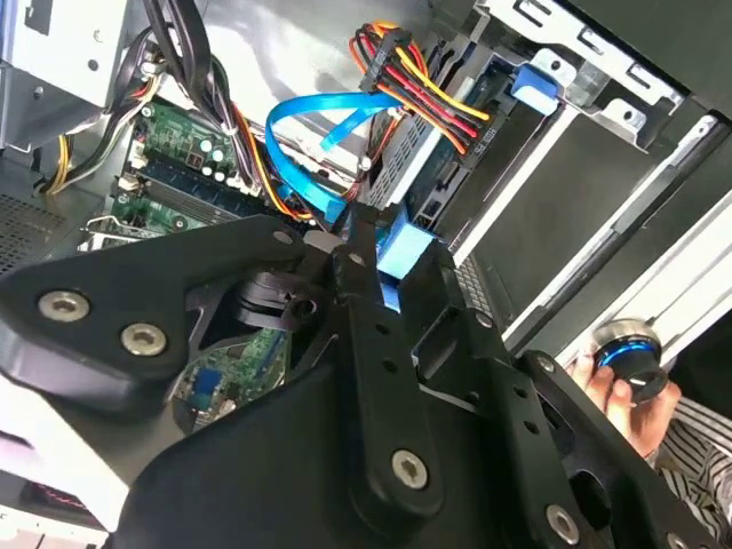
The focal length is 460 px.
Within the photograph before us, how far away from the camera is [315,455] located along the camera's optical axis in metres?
0.07

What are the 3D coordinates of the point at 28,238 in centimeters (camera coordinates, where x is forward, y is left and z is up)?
(28.3, 21.2, 2.1)

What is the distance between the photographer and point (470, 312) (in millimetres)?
123

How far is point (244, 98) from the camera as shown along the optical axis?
12.43 inches

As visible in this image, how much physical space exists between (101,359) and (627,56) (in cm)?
17.2

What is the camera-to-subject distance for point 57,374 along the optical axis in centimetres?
6.0

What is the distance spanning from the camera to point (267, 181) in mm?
278

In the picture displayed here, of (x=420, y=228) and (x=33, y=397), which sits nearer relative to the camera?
(x=33, y=397)

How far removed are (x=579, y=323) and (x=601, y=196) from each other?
62 millimetres

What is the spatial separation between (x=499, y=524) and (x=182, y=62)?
0.23m

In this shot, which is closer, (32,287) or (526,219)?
(32,287)

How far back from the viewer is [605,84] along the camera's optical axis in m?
0.17

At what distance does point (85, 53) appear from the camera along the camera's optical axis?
15.1 centimetres

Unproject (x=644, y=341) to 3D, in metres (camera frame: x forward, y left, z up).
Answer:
(0.417, -0.260, -0.064)

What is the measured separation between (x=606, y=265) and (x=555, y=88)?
7.6 centimetres

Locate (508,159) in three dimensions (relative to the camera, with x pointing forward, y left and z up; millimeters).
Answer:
(185, -59, 46)

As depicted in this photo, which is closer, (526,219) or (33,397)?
(33,397)

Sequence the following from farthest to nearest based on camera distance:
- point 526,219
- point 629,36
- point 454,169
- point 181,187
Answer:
point 181,187 → point 526,219 → point 454,169 → point 629,36

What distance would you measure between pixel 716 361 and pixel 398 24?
63.0cm

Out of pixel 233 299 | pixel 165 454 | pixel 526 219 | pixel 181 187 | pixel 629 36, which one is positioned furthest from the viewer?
pixel 181 187

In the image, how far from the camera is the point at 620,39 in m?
0.14

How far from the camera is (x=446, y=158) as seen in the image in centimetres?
18.8
